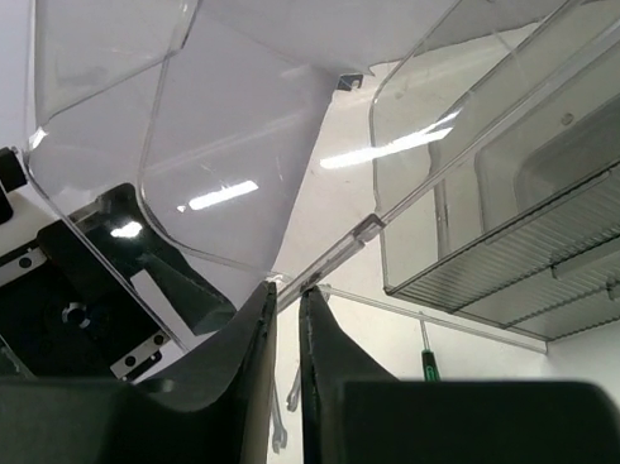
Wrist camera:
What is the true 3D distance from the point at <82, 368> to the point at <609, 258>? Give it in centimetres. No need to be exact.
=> ~29cm
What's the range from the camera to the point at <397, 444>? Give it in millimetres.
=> ~32mm
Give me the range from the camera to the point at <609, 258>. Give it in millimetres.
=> ~270mm
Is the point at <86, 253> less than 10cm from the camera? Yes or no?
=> no
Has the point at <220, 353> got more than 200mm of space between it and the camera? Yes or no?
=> no
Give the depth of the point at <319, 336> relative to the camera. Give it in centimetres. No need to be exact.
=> ~10cm
